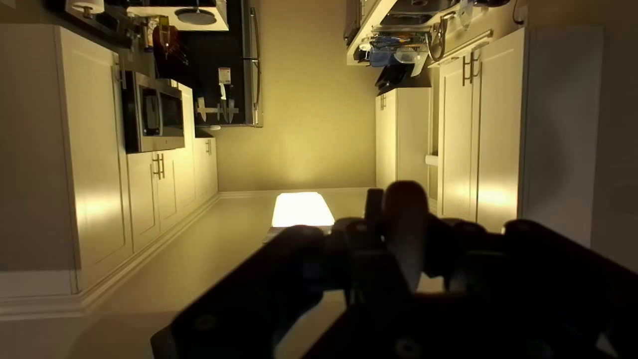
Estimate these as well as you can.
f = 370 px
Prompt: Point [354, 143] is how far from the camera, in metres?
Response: 4.16

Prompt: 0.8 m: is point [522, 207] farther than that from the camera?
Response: Yes.

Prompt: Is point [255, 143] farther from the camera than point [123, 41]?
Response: Yes.

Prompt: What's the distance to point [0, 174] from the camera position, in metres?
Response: 1.33

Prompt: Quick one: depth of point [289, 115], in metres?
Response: 3.96

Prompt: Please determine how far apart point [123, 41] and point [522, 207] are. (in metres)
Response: 2.37

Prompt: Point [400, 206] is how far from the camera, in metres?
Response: 0.13

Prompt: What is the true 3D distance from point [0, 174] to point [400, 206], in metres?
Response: 1.69

